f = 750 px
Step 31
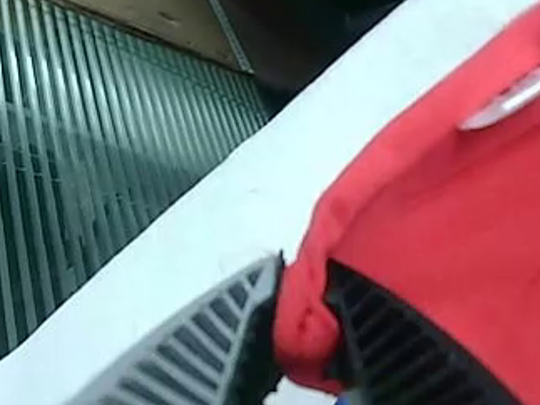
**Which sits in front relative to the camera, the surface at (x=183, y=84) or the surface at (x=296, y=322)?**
surface at (x=296, y=322)

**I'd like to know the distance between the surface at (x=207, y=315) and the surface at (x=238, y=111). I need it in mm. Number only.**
1025

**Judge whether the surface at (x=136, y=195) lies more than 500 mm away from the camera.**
yes

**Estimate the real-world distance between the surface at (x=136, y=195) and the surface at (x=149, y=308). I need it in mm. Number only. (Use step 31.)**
456

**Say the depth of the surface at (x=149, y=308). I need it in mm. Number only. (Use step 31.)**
491

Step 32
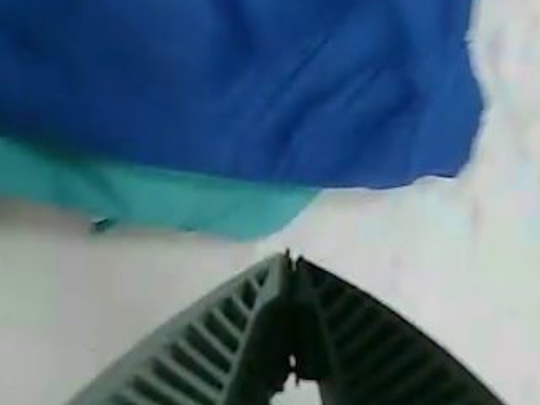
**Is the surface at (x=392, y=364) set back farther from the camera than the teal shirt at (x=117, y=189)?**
no

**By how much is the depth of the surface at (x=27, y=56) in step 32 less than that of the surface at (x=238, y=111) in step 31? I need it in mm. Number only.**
867

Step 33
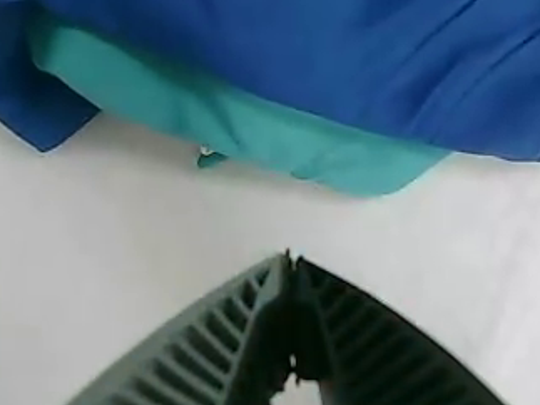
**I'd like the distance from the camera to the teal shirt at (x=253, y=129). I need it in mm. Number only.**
263

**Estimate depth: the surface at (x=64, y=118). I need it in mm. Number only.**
311

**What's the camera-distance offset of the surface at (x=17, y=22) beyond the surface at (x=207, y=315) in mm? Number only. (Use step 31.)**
797

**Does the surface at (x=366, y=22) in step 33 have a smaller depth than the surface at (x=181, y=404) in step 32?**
no

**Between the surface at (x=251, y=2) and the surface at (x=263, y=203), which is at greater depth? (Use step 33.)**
surface at (x=263, y=203)

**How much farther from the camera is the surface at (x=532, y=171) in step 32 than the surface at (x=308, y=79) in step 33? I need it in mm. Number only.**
40

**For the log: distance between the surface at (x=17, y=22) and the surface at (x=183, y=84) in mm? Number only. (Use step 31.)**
240

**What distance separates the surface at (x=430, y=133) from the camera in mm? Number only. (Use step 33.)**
253

